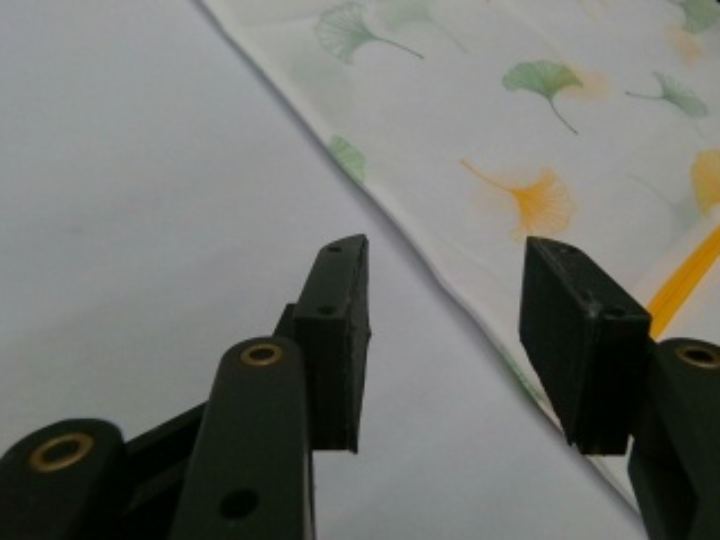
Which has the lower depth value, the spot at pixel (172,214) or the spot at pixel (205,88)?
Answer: the spot at pixel (172,214)
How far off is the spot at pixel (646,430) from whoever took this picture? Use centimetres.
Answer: 7.1 cm
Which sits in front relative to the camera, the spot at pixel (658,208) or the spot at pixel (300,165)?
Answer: the spot at pixel (300,165)
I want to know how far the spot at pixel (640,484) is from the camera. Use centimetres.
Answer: 6.9 cm
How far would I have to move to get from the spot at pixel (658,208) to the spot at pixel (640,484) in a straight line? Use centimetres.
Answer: 23.1 cm
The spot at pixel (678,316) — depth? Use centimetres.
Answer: 22.0 cm
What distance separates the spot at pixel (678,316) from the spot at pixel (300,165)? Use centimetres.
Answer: 19.1 cm
